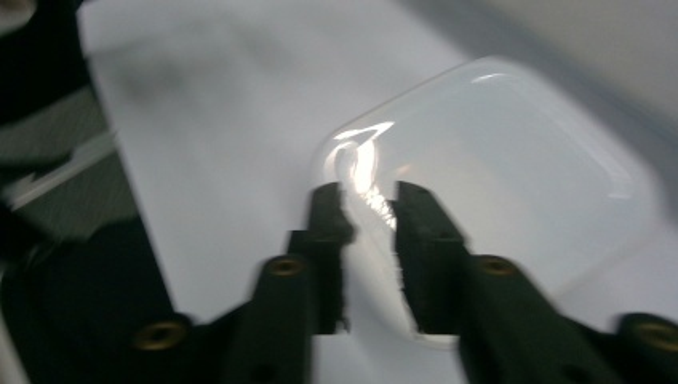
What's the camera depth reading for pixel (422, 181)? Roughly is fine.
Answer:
Around 23 centimetres
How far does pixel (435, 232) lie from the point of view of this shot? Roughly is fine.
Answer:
Around 8 centimetres
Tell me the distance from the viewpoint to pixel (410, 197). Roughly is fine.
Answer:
Around 10 centimetres
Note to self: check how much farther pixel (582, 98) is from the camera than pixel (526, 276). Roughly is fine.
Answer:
Around 17 centimetres
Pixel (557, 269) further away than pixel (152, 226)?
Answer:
No
